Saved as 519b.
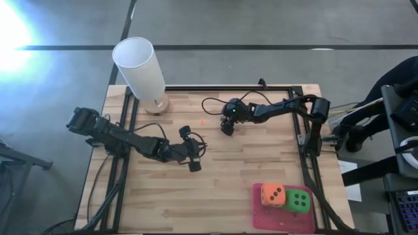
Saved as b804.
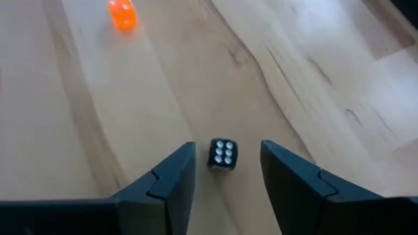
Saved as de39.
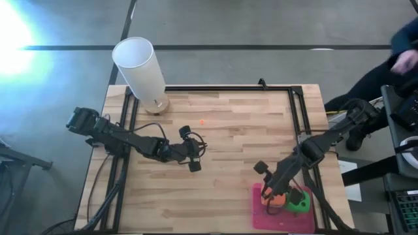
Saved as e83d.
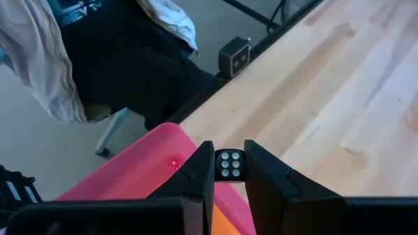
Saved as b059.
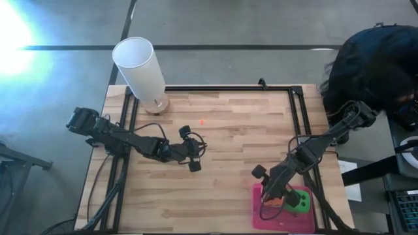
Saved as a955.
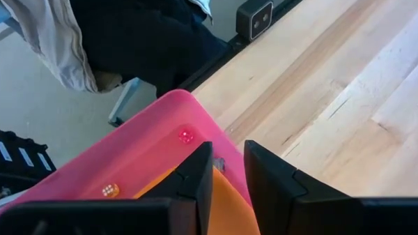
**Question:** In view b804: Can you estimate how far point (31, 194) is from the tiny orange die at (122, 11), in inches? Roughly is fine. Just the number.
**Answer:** 4

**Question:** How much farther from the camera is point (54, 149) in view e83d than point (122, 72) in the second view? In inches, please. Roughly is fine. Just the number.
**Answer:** 44

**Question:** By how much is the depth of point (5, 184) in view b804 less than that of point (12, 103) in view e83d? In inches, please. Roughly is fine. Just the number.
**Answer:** 51

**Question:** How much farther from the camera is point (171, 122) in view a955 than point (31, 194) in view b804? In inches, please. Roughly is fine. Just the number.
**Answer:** 7

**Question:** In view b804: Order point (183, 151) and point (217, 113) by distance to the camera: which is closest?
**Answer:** point (183, 151)

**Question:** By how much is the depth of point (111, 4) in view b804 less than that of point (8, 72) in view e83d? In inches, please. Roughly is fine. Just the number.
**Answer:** 56

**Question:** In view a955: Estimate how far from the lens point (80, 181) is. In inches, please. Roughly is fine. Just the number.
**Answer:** 10

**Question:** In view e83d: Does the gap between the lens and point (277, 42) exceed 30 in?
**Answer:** no

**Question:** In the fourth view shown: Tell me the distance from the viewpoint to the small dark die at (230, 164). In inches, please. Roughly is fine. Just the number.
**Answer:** 4

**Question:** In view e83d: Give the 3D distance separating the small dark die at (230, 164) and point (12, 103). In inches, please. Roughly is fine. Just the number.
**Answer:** 71

